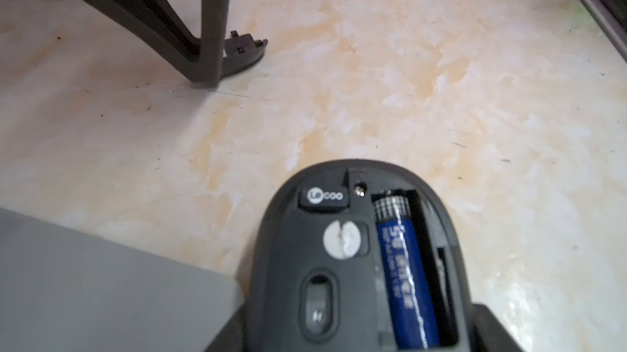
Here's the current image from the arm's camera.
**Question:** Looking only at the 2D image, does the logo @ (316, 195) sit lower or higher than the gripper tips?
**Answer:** higher

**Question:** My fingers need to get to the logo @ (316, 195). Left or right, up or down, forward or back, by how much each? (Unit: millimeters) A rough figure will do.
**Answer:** left by 13 millimeters; up by 35 millimeters; forward by 14 millimeters

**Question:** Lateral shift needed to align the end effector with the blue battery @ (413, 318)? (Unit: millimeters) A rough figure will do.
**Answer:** right by 13 millimeters

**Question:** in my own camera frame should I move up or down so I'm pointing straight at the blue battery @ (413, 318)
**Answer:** up

